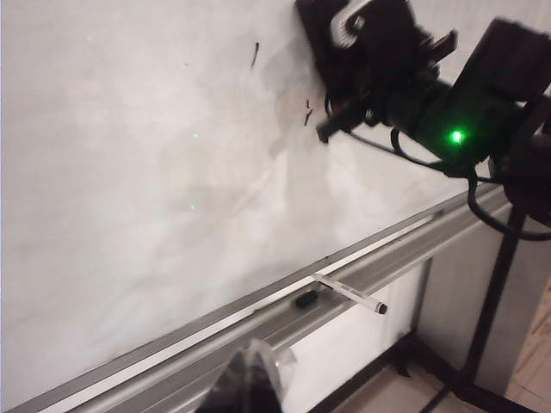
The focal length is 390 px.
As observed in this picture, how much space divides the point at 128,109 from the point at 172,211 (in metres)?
0.110

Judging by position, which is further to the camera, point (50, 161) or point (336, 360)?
point (336, 360)

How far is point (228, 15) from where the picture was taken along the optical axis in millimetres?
352

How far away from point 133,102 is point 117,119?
0.019m

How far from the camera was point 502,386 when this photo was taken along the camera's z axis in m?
1.578

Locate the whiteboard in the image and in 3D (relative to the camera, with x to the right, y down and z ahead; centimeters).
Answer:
[130,172], at (-13.5, -3.1, 34.7)

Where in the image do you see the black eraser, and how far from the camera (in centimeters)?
[314,26], 39.6 centimeters

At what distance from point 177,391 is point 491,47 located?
17.21 inches

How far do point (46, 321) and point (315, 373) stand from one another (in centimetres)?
113.2

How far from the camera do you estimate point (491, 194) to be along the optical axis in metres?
0.985

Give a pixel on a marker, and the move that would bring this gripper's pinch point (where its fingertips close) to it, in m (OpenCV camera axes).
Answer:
[349,294], offset (0.104, 0.087, 0.465)

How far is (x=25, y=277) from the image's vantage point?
0.322 meters

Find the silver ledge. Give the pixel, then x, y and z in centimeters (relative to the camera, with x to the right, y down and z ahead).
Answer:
(258, 323), at (-3.3, 15.6, 52.8)

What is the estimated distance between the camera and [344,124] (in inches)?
14.80

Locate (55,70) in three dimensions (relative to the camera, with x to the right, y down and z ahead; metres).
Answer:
(-0.162, -0.098, 0.281)

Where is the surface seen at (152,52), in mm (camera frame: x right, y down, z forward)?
(-106, -127, 320)

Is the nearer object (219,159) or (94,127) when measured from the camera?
(94,127)

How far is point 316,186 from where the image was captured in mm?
531

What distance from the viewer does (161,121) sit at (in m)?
0.348

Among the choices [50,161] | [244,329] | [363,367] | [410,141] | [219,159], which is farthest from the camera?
[363,367]

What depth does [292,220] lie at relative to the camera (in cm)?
52.6
